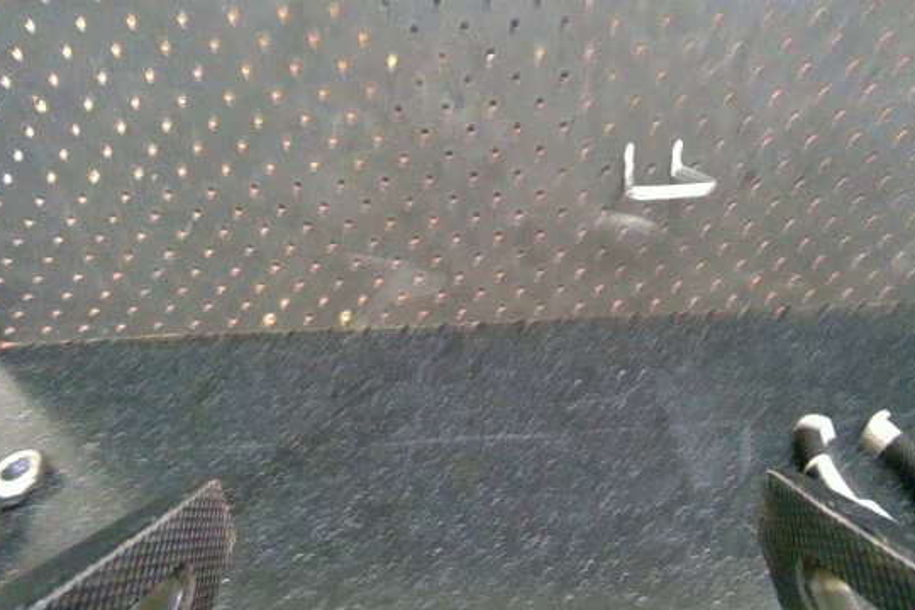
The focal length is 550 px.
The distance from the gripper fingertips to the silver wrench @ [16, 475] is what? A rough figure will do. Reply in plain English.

Straight-line range from the fingertips to the silver wrench @ [16, 475]: 0.32 m.

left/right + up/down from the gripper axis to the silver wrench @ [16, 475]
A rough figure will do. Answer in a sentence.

The alignment correction needed for the silver wrench @ [16, 475] in the gripper's frame is 0.26 m left and 0.14 m down.

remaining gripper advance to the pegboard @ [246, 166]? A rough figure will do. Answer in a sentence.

The approach-axis offset between the TCP and the pegboard @ [246, 166] is 0.24 m.

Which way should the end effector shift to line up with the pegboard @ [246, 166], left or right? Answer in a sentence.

Relative to the end effector, the pegboard @ [246, 166] falls on the left.

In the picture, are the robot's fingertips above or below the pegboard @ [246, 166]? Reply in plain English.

The robot's fingertips appear below the pegboard @ [246, 166] in the picture.

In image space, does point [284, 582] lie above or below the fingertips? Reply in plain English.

In the photo, point [284, 582] is below the fingertips.

